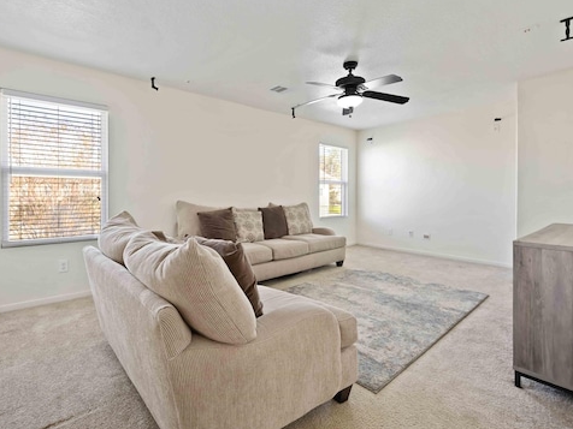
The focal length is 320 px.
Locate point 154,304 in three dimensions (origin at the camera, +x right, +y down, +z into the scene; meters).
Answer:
(-0.49, 0.33, 1.18)

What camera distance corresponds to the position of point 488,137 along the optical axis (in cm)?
497

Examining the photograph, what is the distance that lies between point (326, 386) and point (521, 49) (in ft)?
11.3

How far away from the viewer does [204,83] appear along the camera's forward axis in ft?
12.7

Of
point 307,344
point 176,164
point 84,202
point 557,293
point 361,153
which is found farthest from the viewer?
point 361,153

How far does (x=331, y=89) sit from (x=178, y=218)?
262 centimetres

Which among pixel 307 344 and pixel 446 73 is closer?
pixel 307 344

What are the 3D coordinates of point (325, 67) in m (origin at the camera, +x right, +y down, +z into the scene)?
(0.41, -1.58, 3.35)

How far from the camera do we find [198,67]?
337cm

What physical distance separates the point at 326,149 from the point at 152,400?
5501mm

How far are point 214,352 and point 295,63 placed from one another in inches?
117

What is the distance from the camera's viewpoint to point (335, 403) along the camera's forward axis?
1.73 metres

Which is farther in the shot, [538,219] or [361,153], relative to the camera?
[361,153]

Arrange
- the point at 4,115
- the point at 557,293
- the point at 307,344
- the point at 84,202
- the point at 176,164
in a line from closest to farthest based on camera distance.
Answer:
1. the point at 307,344
2. the point at 557,293
3. the point at 4,115
4. the point at 84,202
5. the point at 176,164

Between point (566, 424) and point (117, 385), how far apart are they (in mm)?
2339

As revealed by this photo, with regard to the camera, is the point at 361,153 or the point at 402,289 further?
the point at 361,153

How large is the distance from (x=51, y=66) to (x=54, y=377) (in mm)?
2948

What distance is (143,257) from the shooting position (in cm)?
140

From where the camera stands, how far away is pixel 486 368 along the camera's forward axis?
2.09 meters

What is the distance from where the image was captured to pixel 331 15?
93.0 inches

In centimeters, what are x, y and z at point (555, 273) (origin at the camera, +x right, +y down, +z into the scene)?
(142, 31, 174)

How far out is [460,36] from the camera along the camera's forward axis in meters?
2.75

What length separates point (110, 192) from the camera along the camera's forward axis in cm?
352
